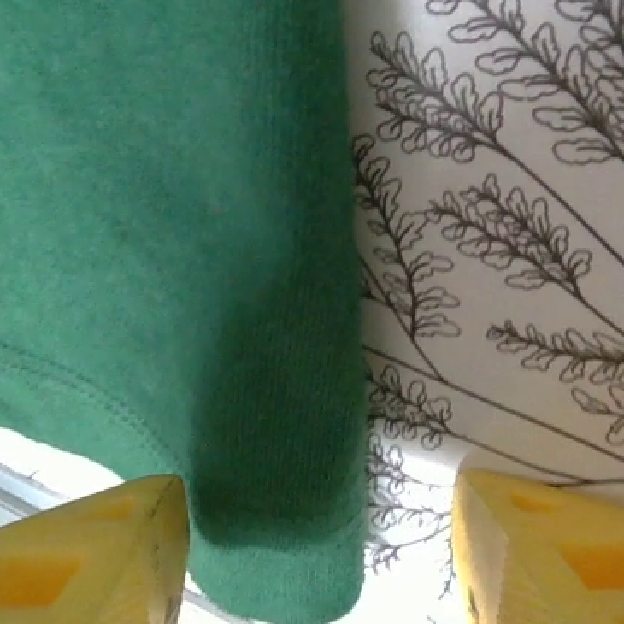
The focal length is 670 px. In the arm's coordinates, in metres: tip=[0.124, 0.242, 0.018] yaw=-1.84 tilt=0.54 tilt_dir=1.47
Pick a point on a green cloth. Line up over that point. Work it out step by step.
Green cloth: at (58, 204)
Going straight down, the gripper lands at: (321, 501)
Error right in the picture ≈ -0.046 m
Error up in the picture ≈ 0.034 m
Picture right, in the arm's axes = (cos(yaw), sin(yaw)) = (cos(-1.84), sin(-1.84)) = (-0.266, -0.964)
Picture up, in the arm's axes = (-sin(yaw), cos(yaw)) = (0.964, -0.266)
Move = error right × picture right + error up × picture up = -0.046 × (-0.266, -0.964) + 0.034 × (0.964, -0.266) = (0.045, 0.035) m
New position = tip + move = (0.124, 0.242) + (0.045, 0.035) = (0.169, 0.277) m
Distance to move = √(0.045² + 0.035²) = 0.057 m
Lined up already (within 0.02 m)? 0.057 ≥ 0.02, so no
